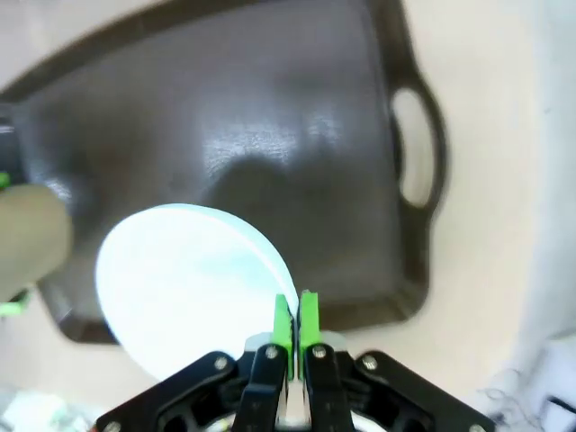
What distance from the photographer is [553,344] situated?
294 millimetres

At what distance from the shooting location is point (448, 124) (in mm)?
224

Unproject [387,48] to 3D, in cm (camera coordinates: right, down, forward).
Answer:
(6.9, -12.3, 20.0)

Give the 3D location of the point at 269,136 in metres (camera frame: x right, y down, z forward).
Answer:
(-0.014, -0.062, 0.230)

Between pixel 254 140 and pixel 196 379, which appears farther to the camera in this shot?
pixel 254 140

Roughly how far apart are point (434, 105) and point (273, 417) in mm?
203

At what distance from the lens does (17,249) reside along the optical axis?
0.439ft

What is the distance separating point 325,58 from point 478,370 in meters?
0.362

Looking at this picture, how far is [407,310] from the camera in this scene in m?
0.259

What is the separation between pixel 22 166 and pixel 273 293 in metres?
0.297

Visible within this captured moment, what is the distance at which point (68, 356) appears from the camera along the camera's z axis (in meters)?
0.347

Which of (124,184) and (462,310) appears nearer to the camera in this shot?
(124,184)

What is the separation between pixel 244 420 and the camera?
0.074 m

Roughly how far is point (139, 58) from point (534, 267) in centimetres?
40.3

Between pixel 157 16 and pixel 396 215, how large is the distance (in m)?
0.239

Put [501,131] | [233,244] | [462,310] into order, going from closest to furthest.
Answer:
[233,244] → [501,131] → [462,310]

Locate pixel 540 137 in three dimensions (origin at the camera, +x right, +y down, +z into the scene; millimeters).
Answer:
(220, -75, 219)

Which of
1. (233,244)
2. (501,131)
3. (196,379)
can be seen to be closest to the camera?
(196,379)

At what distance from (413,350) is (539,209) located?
0.617 feet

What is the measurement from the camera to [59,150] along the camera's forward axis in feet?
0.802

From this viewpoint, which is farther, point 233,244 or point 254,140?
point 254,140

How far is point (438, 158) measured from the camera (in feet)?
0.676

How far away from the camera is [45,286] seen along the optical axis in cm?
28.4
